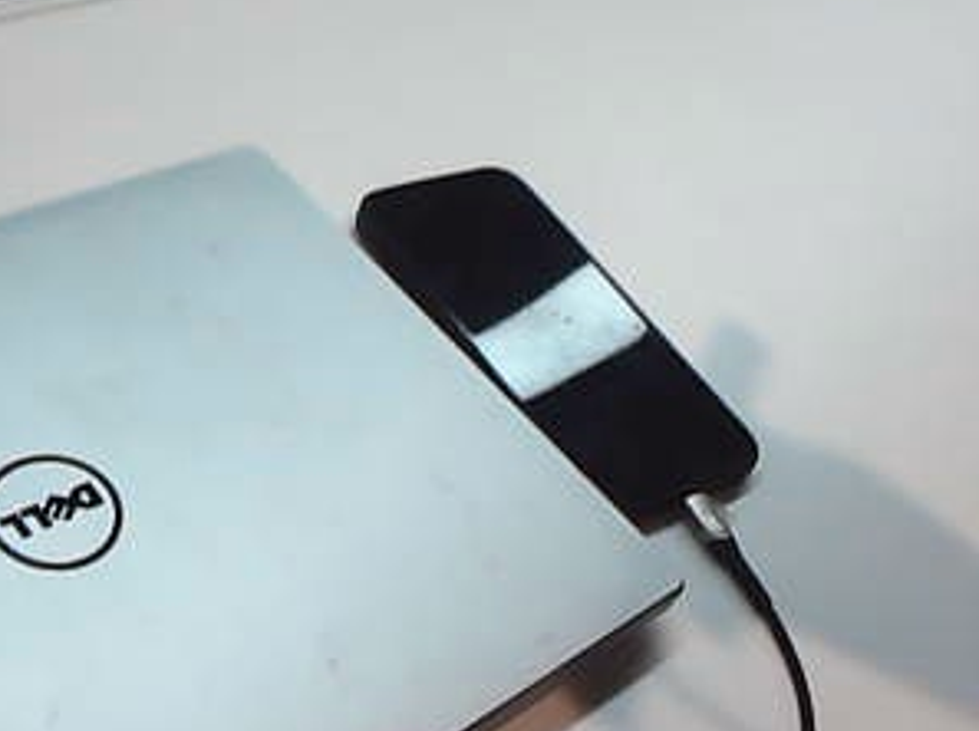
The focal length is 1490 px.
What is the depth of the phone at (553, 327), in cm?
56.1
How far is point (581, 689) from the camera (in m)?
0.443
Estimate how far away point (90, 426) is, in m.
0.448
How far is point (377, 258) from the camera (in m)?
0.564
